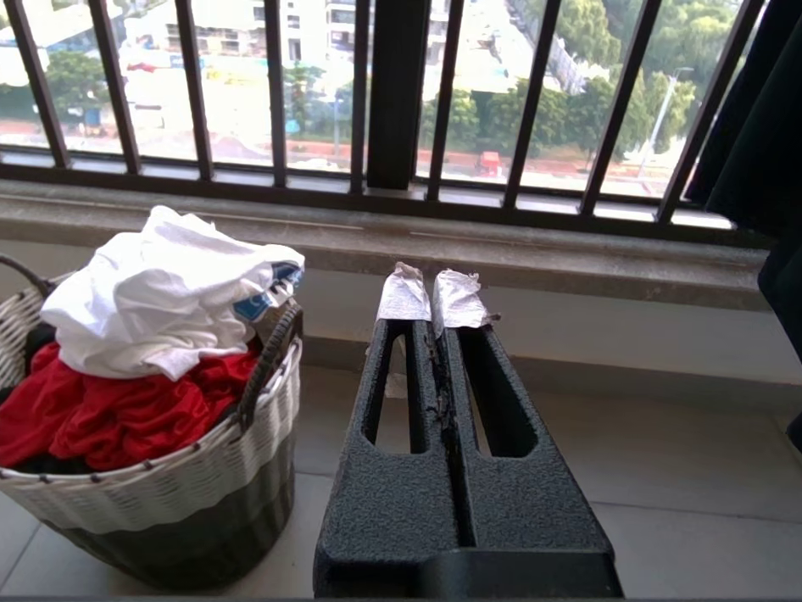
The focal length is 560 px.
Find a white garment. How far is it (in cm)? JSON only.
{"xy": [140, 314], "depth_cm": 51.0}
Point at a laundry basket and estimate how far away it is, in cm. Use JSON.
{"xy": [178, 518], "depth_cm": 58.7}
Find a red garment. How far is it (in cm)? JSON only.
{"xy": [114, 422], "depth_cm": 52.7}
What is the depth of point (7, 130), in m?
0.986
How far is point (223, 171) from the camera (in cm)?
96.8
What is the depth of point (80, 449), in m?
0.518
